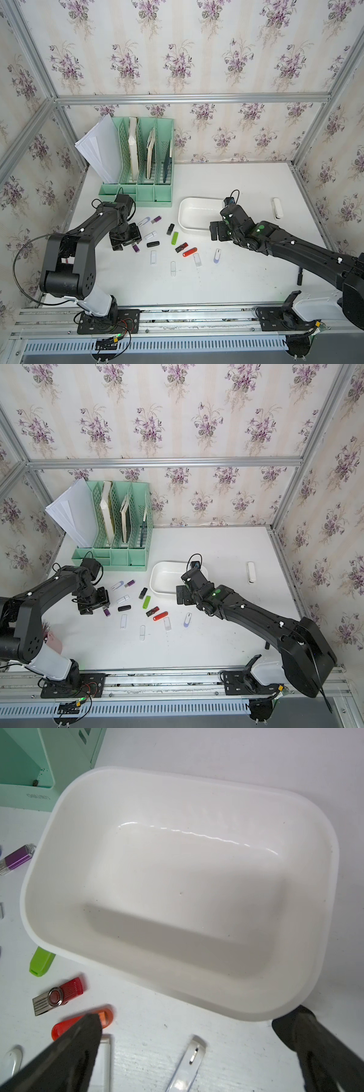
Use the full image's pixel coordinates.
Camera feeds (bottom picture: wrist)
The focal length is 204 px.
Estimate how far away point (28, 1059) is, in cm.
20.7
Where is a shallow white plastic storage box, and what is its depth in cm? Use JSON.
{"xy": [51, 879], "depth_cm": 19.8}
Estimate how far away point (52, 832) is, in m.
0.193
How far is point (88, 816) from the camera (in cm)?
21.9
